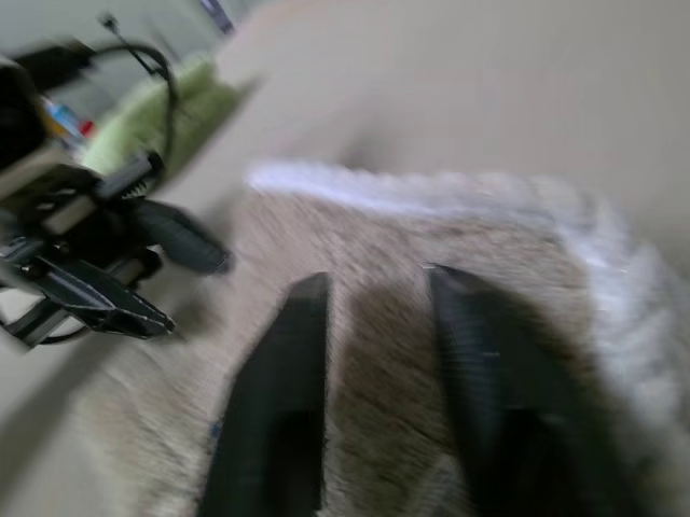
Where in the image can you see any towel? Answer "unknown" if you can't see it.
<431, 221>

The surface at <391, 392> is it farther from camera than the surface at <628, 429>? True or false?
true

